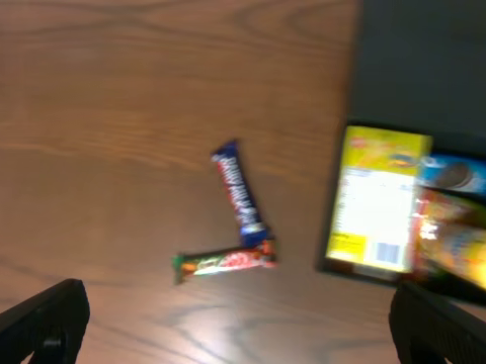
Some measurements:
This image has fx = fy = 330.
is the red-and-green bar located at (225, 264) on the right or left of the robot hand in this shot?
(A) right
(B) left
B
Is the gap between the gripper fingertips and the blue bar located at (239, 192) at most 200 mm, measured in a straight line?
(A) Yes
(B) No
B
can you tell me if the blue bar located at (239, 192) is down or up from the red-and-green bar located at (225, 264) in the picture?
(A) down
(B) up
B
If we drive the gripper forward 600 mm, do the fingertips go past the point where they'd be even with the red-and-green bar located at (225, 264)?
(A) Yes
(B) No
A
